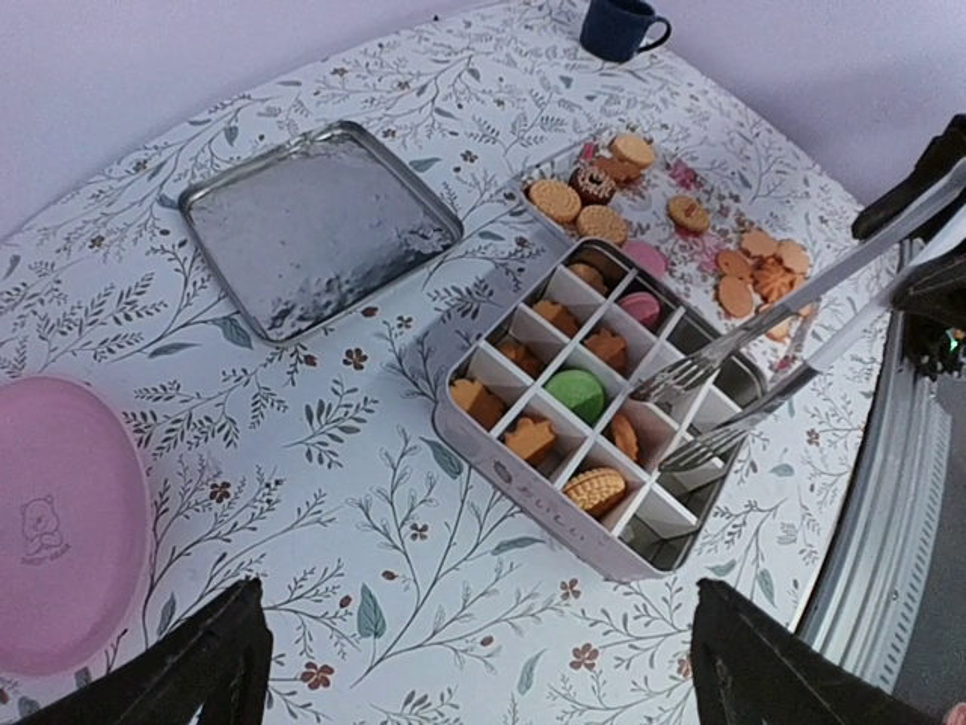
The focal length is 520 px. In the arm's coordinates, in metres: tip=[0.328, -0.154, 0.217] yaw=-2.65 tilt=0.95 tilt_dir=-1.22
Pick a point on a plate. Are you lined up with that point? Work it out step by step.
Plate: at (71, 475)
Going straight down, the gripper lands at: (408, 609)
Error right in the picture: about -0.231 m
Error up in the picture: about 0.054 m
Picture right, in the arm's axes = (cos(yaw), sin(yaw)) = (cos(-2.65), sin(-2.65)) = (-0.882, -0.472)
Picture up, in the arm's axes = (-sin(yaw), cos(yaw)) = (0.472, -0.882)
Move = error right * picture right + error up * picture up = -0.231 * (-0.882, -0.472) + 0.054 * (0.472, -0.882) = (0.229, 0.061) m
New position = tip + move = (0.328, -0.154) + (0.229, 0.061) = (0.557, -0.093) m
Distance to move = sqrt(0.229^2 + 0.061^2) = 0.237 m
Lined up (within 0.02 m)? 0.237 >= 0.02, so no
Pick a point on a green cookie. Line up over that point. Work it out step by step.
Green cookie: at (575, 388)
Going straight down, the gripper lands at: (408, 609)
Error right in the picture: about 0.097 m
Error up in the picture: about 0.136 m
Picture right, in the arm's axes = (cos(yaw), sin(yaw)) = (cos(-2.65), sin(-2.65)) = (-0.882, -0.472)
Picture up, in the arm's axes = (-sin(yaw), cos(yaw)) = (0.472, -0.882)
Move = error right * picture right + error up * picture up = 0.097 * (-0.882, -0.472) + 0.136 * (0.472, -0.882) = (-0.021, -0.166) m
New position = tip + move = (0.328, -0.154) + (-0.021, -0.166) = (0.307, -0.320) m
Distance to move = sqrt((-0.021)^2 + (-0.166)^2) = 0.167 m
Lined up before moving (within 0.02 m)? 0.167 >= 0.02, so no
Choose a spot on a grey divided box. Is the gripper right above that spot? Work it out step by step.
Grey divided box: at (642, 527)
Going straight down, the gripper lands at: (408, 609)
Error right in the picture: about 0.151 m
Error up in the picture: about 0.051 m
Picture right, in the arm's axes = (cos(yaw), sin(yaw)) = (cos(-2.65), sin(-2.65)) = (-0.882, -0.472)
Picture up, in the arm's axes = (-sin(yaw), cos(yaw)) = (0.472, -0.882)
Move = error right * picture right + error up * picture up = 0.151 * (-0.882, -0.472) + 0.051 * (0.472, -0.882) = (-0.109, -0.116) m
New position = tip + move = (0.328, -0.154) + (-0.109, -0.116) = (0.219, -0.270) m
Distance to move = sqrt((-0.109)^2 + (-0.116)^2) = 0.159 m
Lined up (within 0.02 m)? 0.159 >= 0.02, so no
